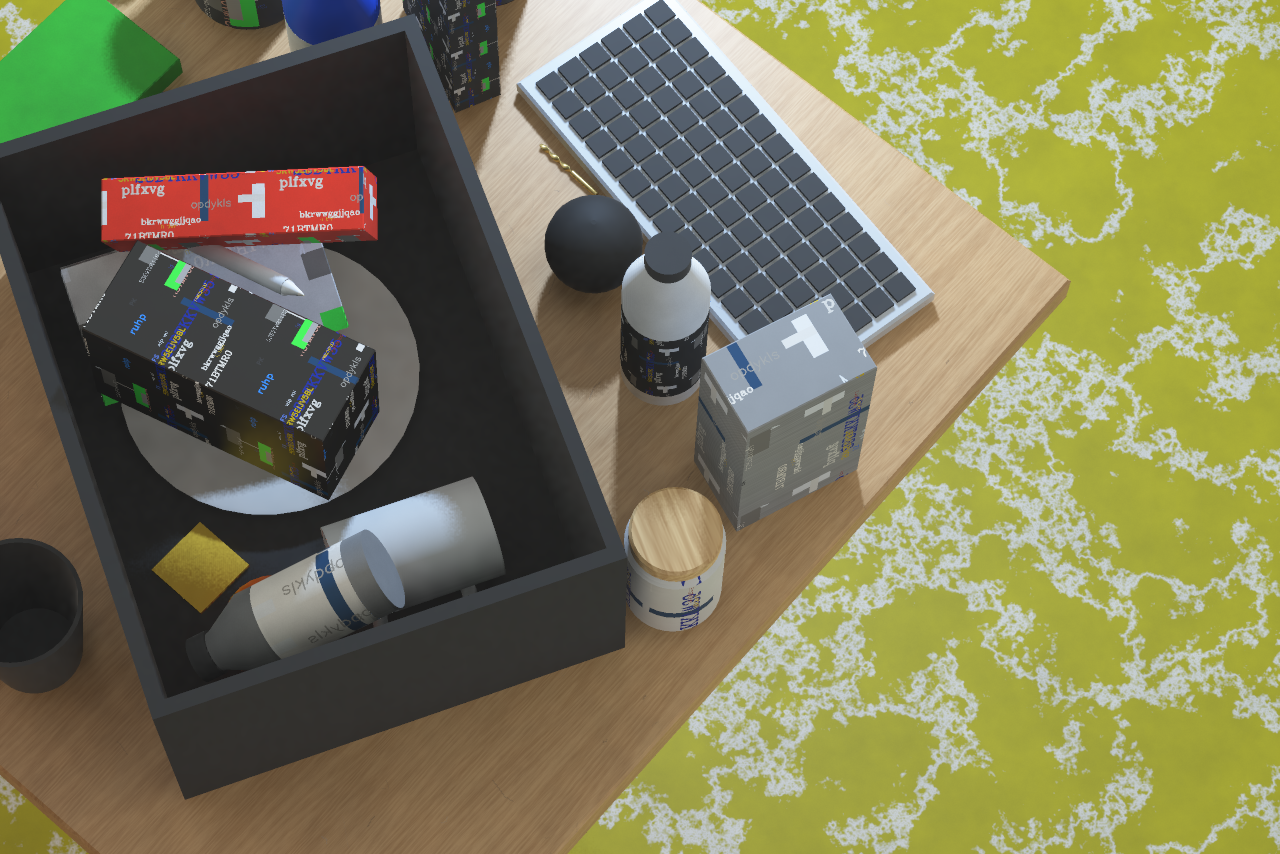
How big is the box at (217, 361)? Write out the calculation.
Real span ≈ 18.8 cm
Edge pixels: (97, 305), (367, 432)
Apparent span = sqrt((367 - 97)^2 + (432 - 305)^2) = 298 px
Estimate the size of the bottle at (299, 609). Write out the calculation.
Real span ≈ 14.0 cm
Edge pixels: (191, 664), (393, 563)
Apparent span = sqrt((393 - 191)^2 + (664 - 563)^2) = 226 px
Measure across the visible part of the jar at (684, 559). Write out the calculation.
Real span ≈ 6.1 cm
Edge pixels: (627, 559), (724, 559)
Apparent span = 724 - 627 = 97 px
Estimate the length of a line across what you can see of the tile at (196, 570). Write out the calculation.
Real span ≈ 4.5 cm
Edge pixels: (176, 592), (224, 543)
Apparent span = sqrt((224 - 176)^2 + (592 - 543)^2) = 69 px
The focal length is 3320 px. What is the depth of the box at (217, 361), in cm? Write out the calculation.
Distance from the camera = focal length * real span / apparent span = 3320 * 18.8 / 298 = 209.4 cm
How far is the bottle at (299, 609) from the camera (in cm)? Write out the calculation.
Distance from the camera = focal length * real span / apparent span = 3320 * 14.0 / 226 = 205.7 cm
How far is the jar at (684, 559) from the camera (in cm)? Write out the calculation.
Distance from the camera = focal length * real span / apparent span = 3320 * 6.1 / 97 = 208.8 cm
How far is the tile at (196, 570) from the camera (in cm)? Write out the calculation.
Distance from the camera = focal length * real span / apparent span = 3320 * 4.5 / 69 = 216.5 cm
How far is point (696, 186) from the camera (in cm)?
228.6
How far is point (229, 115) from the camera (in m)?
2.17
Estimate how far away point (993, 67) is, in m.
3.25
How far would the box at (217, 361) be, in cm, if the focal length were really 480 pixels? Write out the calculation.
Distance from the camera = focal length * real span / apparent span = 480 * 18.8 / 298 = 30.3 cm
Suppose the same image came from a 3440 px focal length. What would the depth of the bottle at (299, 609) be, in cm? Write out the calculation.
Distance from the camera = focal length * real span / apparent span = 3440 * 14.0 / 226 = 213.1 cm
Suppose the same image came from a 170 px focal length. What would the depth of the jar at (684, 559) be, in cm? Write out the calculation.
Distance from the camera = focal length * real span / apparent span = 170 * 6.1 / 97 = 10.7 cm
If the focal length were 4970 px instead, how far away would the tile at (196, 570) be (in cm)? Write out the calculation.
Distance from the camera = focal length * real span / apparent span = 4970 * 4.5 / 69 = 324.1 cm
